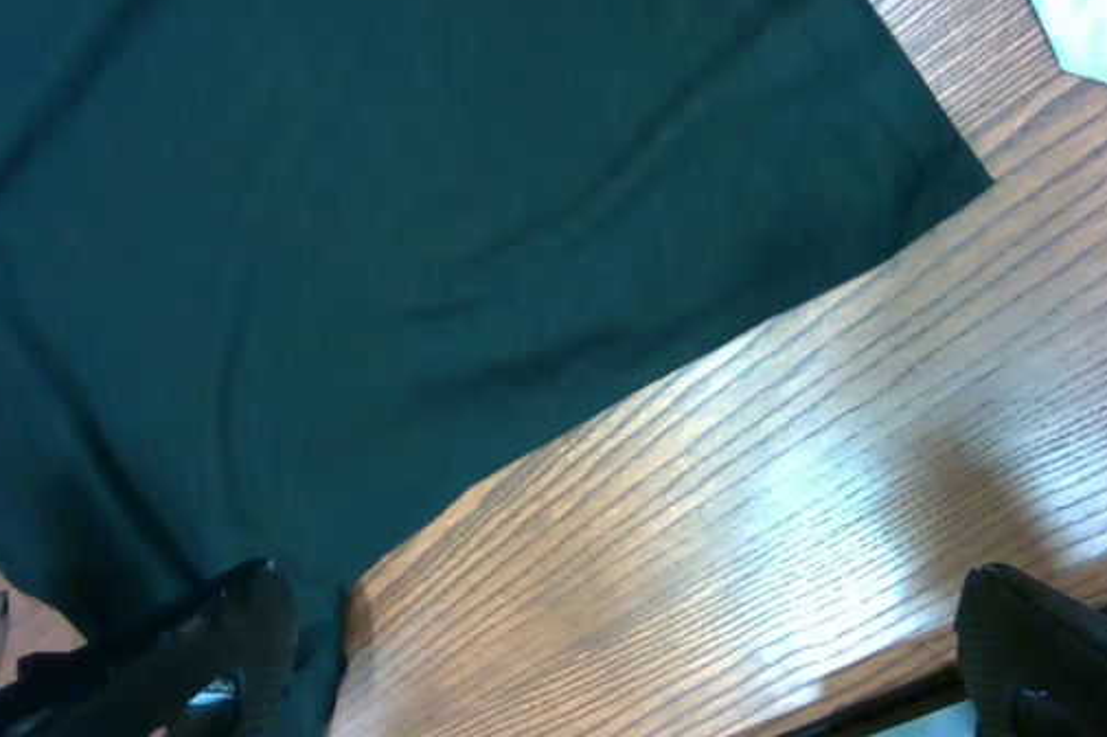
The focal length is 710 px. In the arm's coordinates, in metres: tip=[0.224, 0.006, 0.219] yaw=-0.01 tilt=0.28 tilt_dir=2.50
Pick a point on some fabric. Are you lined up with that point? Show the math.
Fabric: at (375, 196)
Going straight down, the gripper lands at: (746, 284)
Error right in the image ≈ -0.180 m
Error up in the image ≈ 0.034 m
Image right, in the arm's axes = (cos(yaw), sin(yaw)) = (cos(-0.01), sin(-0.01)) = (1.000, -0.010)
Image up, in the arm's axes = (-sin(yaw), cos(yaw)) = (0.010, 1.000)
Move = error right × image right + error up × image up = -0.180 × (1.000, -0.010) + 0.034 × (0.010, 1.000) = (-0.180, 0.036) m
New position = tip + move = (0.224, 0.006) + (-0.180, 0.036) = (0.044, 0.042) m
Length of the move = √((-0.180)² + 0.036²) = 0.184 m
Lined up (within 0.02 m)? 0.184 ≥ 0.02, so no
